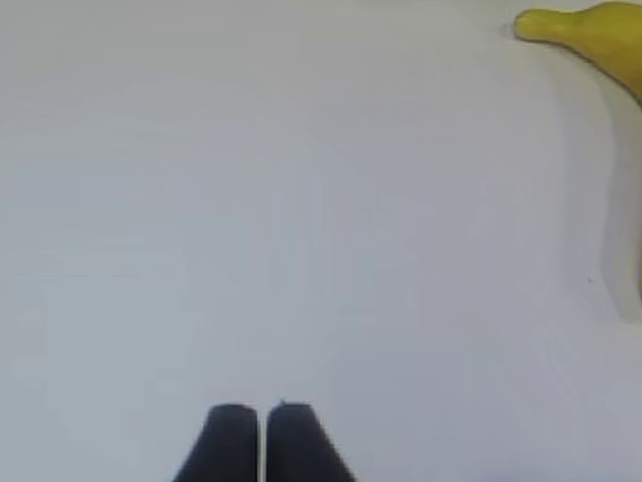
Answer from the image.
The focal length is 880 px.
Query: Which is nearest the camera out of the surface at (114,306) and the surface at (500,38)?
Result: The surface at (114,306)
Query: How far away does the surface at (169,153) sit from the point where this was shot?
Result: About 44.4 centimetres
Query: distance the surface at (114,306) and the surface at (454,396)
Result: About 15.2 centimetres
